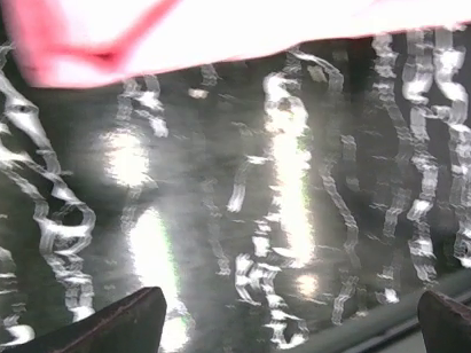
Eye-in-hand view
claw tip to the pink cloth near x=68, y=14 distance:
187 mm.
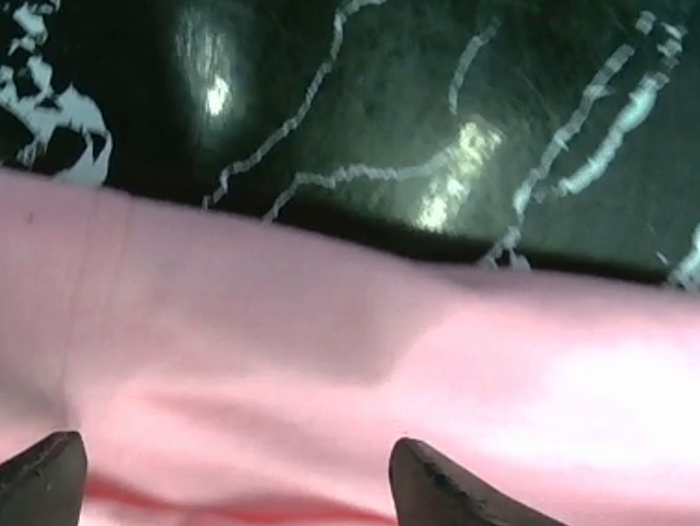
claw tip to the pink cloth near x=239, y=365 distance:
18 mm.
